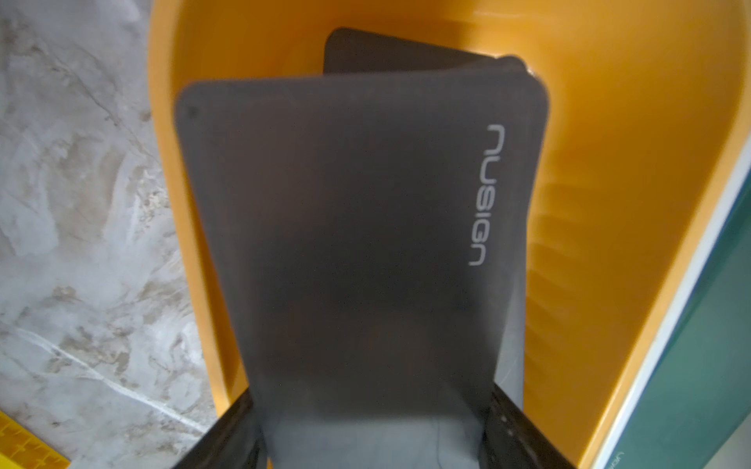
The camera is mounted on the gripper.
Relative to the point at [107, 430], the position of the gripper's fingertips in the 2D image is higher.
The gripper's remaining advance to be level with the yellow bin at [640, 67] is 4.0 centimetres.
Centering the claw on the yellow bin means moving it 8.9 centimetres right and 9.8 centimetres up.
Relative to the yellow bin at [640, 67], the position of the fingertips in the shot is lower.
